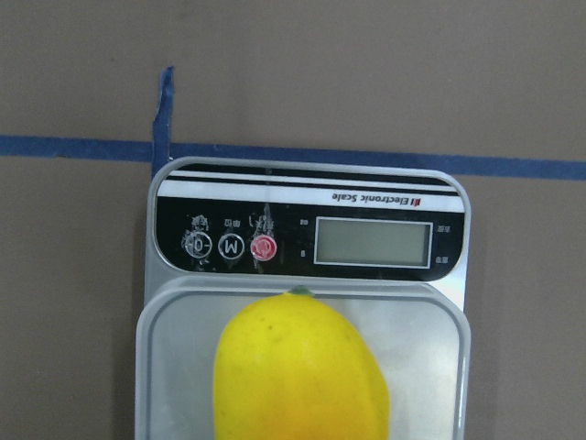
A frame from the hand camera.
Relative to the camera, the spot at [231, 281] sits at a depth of 195 mm.
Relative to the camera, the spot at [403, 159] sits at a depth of 219 mm.
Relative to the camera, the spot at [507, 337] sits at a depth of 230 mm.
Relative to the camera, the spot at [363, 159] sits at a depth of 217 mm.
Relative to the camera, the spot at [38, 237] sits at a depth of 210 mm.
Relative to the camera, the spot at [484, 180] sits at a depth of 222 mm.
